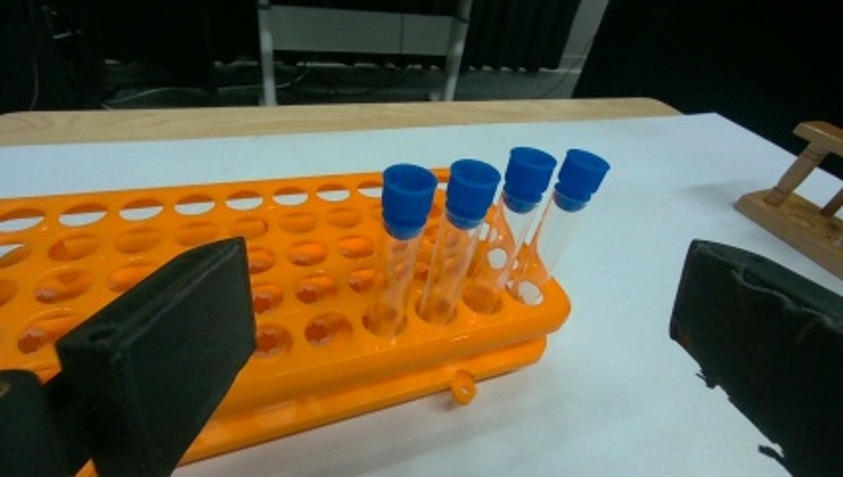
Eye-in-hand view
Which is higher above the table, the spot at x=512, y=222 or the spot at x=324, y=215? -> The spot at x=512, y=222
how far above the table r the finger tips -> 10.8 cm
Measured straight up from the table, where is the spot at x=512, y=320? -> 4.7 cm
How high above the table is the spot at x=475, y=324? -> 4.8 cm
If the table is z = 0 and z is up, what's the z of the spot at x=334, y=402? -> 2.1 cm
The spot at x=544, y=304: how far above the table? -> 4.7 cm
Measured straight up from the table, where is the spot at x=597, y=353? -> 0.0 cm
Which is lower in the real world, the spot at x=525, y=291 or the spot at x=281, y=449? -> The spot at x=281, y=449
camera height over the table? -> 18.5 cm
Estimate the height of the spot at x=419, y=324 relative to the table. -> 4.8 cm
